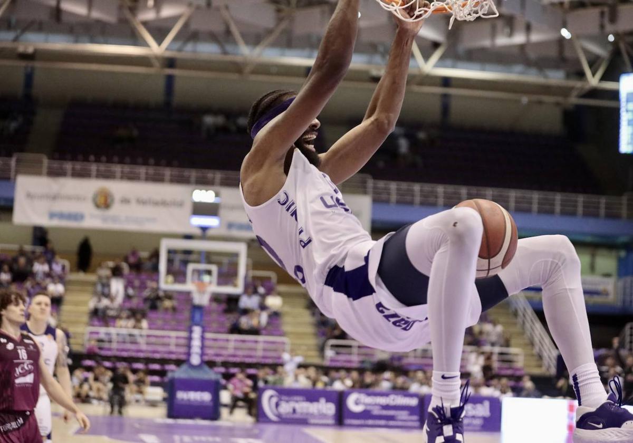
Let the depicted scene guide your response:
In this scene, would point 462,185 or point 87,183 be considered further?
point 462,185

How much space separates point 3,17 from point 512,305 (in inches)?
654

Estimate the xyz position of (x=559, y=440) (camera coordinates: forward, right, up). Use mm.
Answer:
(11867, 3507, -3164)

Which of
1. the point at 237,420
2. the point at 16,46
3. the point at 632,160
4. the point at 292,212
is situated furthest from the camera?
the point at 632,160

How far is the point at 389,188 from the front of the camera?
81.0 feet

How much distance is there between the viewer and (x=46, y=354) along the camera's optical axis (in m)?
7.17

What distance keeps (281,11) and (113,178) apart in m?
6.99

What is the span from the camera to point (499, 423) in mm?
15414

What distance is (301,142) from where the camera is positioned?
3.46 metres

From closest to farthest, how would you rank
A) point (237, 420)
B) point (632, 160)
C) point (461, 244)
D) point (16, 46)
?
point (461, 244)
point (237, 420)
point (16, 46)
point (632, 160)

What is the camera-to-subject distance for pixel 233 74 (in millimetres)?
23125

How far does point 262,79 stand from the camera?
24.4m

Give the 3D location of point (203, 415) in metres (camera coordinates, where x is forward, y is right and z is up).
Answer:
(15.22, -2.09, -3.59)

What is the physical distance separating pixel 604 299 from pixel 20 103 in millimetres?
19866

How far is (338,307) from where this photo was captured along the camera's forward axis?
9.89 ft

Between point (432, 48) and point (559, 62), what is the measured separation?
157 inches

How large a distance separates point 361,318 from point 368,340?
0.61 ft

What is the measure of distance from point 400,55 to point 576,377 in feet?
5.46

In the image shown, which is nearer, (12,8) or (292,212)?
(292,212)

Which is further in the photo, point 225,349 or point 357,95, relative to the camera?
point 357,95

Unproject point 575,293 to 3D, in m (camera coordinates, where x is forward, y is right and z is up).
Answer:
(2.99, 0.94, -0.26)

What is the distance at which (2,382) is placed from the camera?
5102mm

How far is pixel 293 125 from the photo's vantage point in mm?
2984
